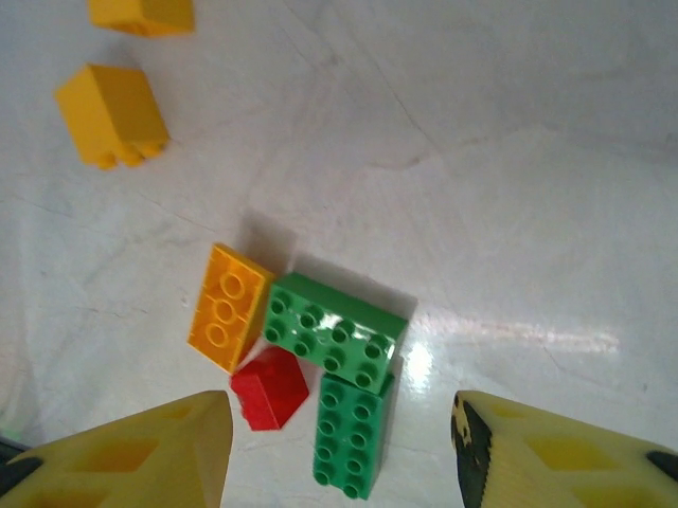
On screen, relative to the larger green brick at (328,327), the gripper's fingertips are lower.
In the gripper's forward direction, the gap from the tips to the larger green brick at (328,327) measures 8.6 centimeters.
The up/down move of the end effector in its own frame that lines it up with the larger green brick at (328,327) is 3.9 centimeters down.
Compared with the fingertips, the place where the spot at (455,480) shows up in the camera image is lower.
